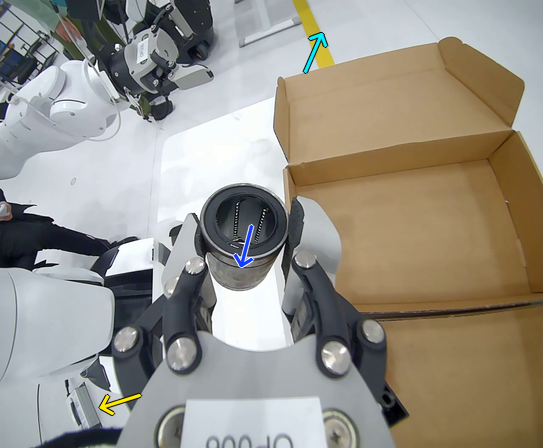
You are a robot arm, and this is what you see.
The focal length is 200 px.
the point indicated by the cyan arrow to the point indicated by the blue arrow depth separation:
1139 mm.
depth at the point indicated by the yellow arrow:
1050 mm.
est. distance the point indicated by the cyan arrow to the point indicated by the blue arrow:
1707 mm.
